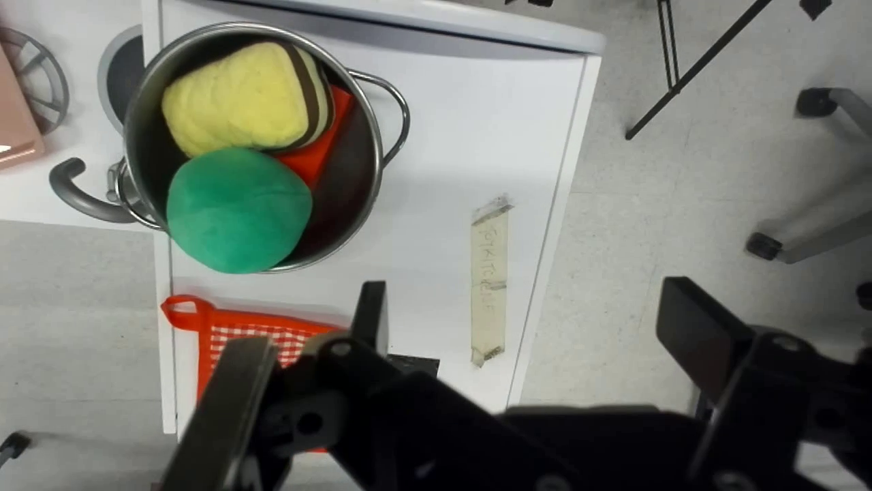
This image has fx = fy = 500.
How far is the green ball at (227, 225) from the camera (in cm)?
23.2
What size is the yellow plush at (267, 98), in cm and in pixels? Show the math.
Real span ≈ 8.1 cm
Edge pixels: (170, 131), (325, 79)
Span in pixels = √((325 - 170)² + (131 - 79)²) = 163 px
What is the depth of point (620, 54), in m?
1.053
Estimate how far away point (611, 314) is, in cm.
127.8
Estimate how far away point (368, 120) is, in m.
0.245
